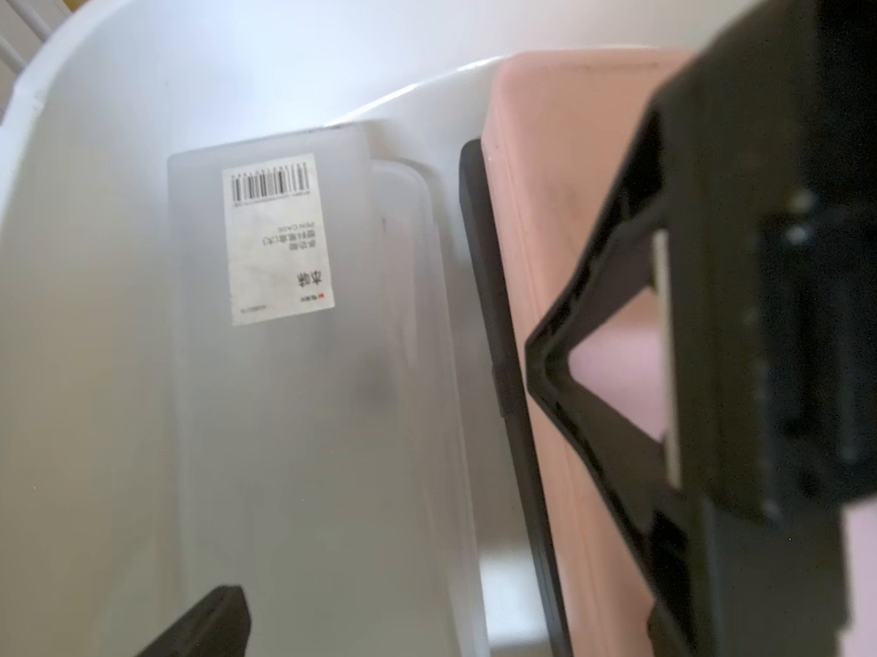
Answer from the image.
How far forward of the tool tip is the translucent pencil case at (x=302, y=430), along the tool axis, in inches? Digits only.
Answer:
1.6
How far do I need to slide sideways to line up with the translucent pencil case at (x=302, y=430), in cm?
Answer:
4.0 to the left
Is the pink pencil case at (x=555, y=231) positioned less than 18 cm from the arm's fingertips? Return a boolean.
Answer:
True
